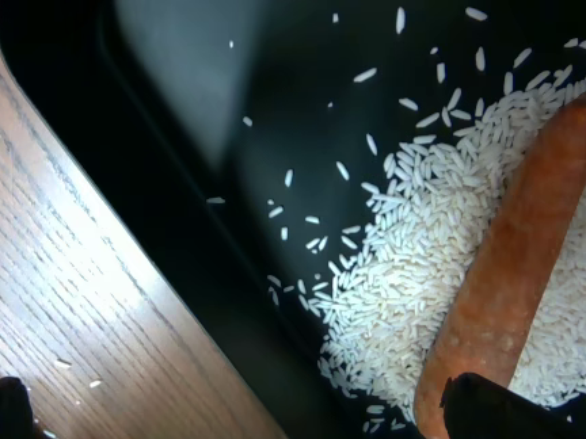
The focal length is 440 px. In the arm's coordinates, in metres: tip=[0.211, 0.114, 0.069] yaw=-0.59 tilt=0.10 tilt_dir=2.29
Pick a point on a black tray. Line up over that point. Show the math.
Black tray: pixel (141, 87)
Going straight down, the gripper lands at: (252, 248)
Offset right in the picture: about -0.038 m
Offset up in the picture: about 0.057 m
Picture right, in the arm's axes = (cos(yaw), sin(yaw)) = (cos(-0.59), sin(-0.59)) = (0.831, -0.556)
Picture up, in the arm's axes = (-sin(yaw), cos(yaw)) = (0.556, 0.831)
Move = offset right * picture right + offset up * picture up = -0.038 * (0.831, -0.556) + 0.057 * (0.556, 0.831) = (0.000, 0.068) m
Target = tip + move = (0.211, 0.114) + (0.000, 0.068) = (0.211, 0.182) m
Length of the move = sqrt(0.000^2 + 0.068^2) = 0.068 m
Lined up before the move (within 0.02 m)? 0.068 >= 0.02, so no
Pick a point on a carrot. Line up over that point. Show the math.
Carrot: pixel (479, 344)
Going straight down, the gripper lands at: (252, 248)
Offset right in the picture: about 0.078 m
Offset up in the picture: about -0.020 m
Picture right, in the arm's axes = (cos(yaw), sin(yaw)) = (cos(-0.59), sin(-0.59)) = (0.831, -0.556)
Picture up, in the arm's axes = (-sin(yaw), cos(yaw)) = (0.556, 0.831)
Move = offset right * picture right + offset up * picture up = 0.078 * (0.831, -0.556) + (-0.020) * (0.556, 0.831) = (0.054, -0.060) m
Target = tip + move = (0.211, 0.114) + (0.054, -0.060) = (0.265, 0.054) m
Length of the move = sqrt(0.054^2 + (-0.060)^2) = 0.081 m
Lined up before the move (within 0.02 m)? 0.081 >= 0.02, so no
